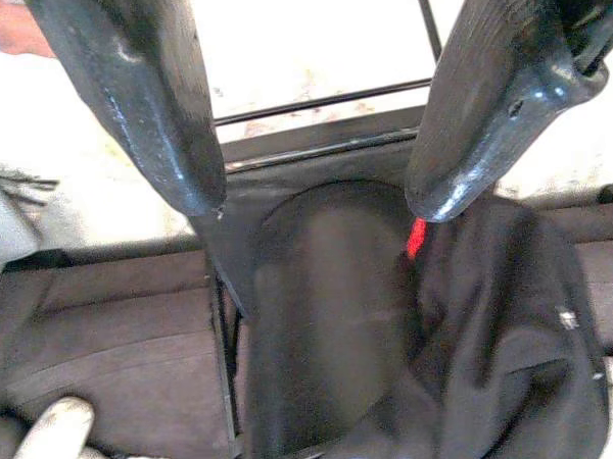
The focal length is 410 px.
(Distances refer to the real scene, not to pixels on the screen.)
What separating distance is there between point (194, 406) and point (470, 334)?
733 millimetres

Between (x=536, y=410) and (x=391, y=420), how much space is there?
7.3cm

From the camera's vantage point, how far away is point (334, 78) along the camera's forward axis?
0.836m

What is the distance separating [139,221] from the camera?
106.1cm

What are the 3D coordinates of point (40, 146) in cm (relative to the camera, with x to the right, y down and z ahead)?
(-58.2, -18.2, 88.4)

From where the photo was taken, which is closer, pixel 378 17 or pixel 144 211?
pixel 378 17

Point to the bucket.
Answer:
(319,304)

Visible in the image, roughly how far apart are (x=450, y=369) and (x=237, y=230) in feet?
1.081

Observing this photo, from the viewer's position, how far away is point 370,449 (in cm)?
21.7

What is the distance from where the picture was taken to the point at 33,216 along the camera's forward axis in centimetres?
101.3

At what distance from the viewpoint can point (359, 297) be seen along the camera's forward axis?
1.096ft

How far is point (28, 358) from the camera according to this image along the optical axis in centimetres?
81.6

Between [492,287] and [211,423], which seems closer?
[492,287]

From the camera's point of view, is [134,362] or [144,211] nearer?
[134,362]

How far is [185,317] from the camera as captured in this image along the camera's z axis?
837 millimetres

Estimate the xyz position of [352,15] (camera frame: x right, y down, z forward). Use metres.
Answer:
(0.086, -0.398, 0.756)

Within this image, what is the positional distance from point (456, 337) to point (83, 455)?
0.875 metres

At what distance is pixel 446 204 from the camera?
91mm
